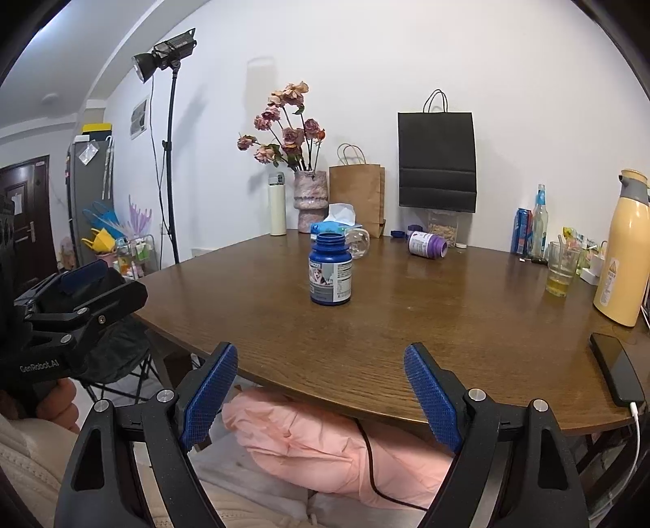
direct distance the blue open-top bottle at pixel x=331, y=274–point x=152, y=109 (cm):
209.1
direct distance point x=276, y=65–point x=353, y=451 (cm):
135.3
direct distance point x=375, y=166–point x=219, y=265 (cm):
61.5
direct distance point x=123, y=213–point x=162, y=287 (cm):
225.1
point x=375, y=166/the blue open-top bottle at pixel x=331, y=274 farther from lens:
point x=375, y=166
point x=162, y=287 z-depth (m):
0.433
